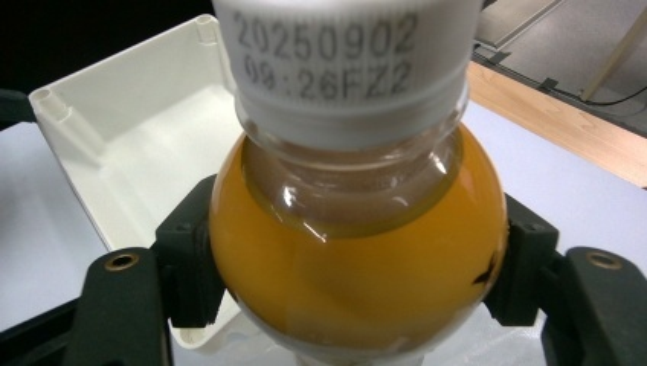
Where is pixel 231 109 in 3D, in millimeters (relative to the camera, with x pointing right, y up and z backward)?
(-110, 91, -401)

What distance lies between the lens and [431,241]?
0.217 feet

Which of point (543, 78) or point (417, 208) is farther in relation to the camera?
point (543, 78)

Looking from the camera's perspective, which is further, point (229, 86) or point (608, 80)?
point (608, 80)

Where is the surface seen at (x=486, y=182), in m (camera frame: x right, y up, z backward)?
(0.037, 0.000, -0.075)

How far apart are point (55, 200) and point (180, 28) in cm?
21.8

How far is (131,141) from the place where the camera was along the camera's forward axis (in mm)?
362

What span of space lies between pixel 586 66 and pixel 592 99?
0.247 metres

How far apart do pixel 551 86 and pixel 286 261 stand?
173.1 cm

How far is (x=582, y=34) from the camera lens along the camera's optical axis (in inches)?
64.02

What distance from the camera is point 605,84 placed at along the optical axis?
1.348m

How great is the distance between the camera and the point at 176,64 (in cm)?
36.9

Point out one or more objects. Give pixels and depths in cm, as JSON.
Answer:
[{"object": "white cap", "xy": [347, 61], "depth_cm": 4.4}]

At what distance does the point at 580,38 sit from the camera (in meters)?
1.605

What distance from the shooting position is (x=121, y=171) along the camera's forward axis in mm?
341

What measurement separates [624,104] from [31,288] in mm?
1795

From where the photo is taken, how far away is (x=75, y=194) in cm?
33.0

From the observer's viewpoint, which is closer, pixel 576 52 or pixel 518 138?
pixel 518 138
